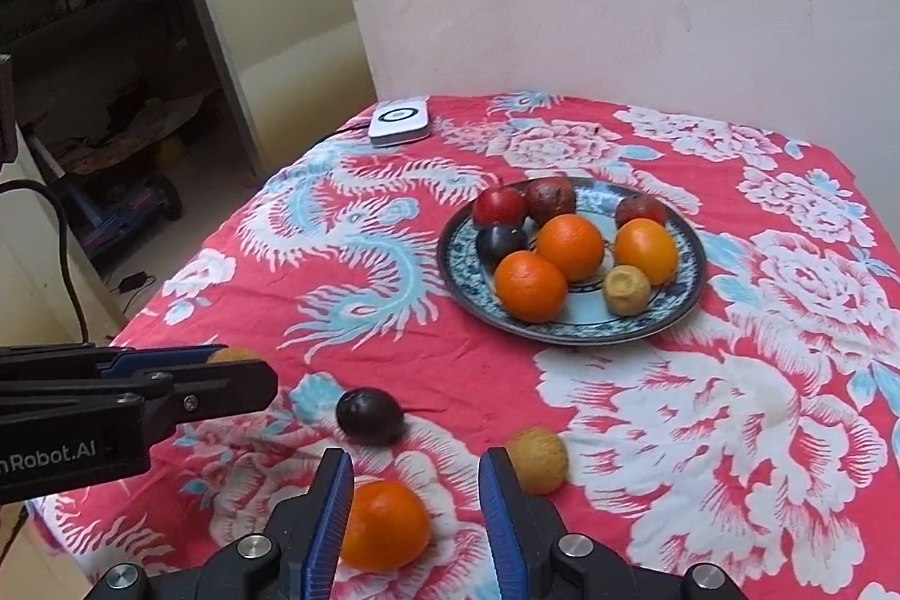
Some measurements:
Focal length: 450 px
Q1. If the small tan fruit at column 537, row 452 started tipping sideways toward the dark fruit at column 370, row 416, which side of the small tan fruit at column 537, row 452, right or left as the camera sees it, would need a brace? Answer in JSON.
A1. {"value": "left"}

Q2. Suppose something hits the orange at column 386, row 535 on the side next to the small tan fruit at column 537, row 452. Does the orange at column 386, row 535 move right or left in the image? Answer in JSON.
A2. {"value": "left"}

Q3. Were the photo printed and hung upside down on a wall, which of the dark fruit at column 370, row 416 or the orange at column 386, row 535 would be seen nearer the ceiling? Answer in JSON.
A3. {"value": "the orange"}

